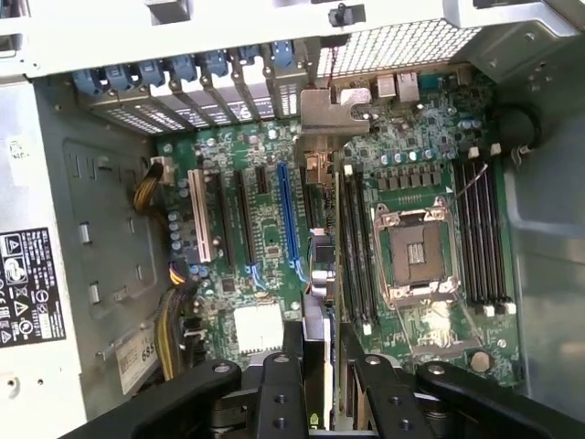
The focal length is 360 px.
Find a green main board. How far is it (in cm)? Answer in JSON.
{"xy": [405, 128], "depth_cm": 32.8}
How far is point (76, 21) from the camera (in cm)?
35.3
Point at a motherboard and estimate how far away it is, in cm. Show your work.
Position in the image: (427, 270)
Edges: (171, 275), (508, 223)
Span in pixels = √((508 − 171)² + (275 − 223)²) = 341 px
Actual span ≈ 31.5 cm
Distance from the camera = focal length × actual span ÷ span in pixels = 360 × 31.5 ÷ 341 = 33.3 cm
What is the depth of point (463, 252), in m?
0.339
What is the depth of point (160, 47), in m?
0.187
